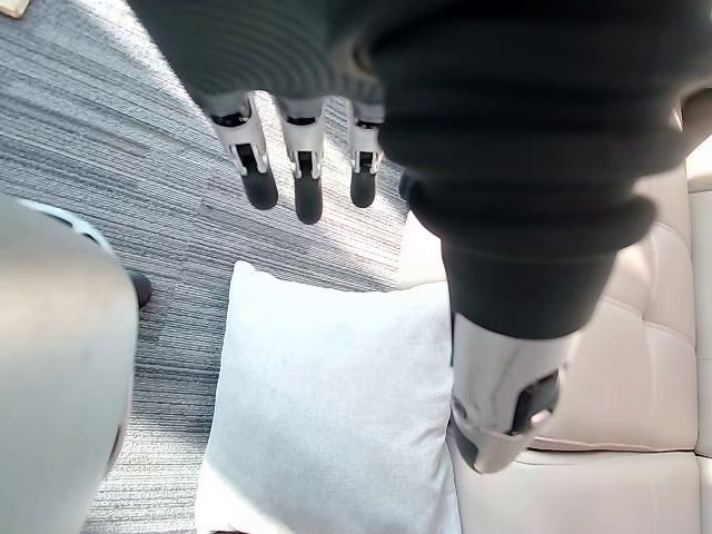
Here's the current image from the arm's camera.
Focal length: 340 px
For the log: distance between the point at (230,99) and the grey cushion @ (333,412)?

approximately 371 mm

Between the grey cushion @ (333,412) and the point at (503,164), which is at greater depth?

the grey cushion @ (333,412)

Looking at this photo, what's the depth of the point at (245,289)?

approximately 525 mm

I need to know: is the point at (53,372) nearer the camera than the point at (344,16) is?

no

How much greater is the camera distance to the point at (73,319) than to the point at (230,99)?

approximately 44 mm

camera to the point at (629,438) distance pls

approximately 453 mm

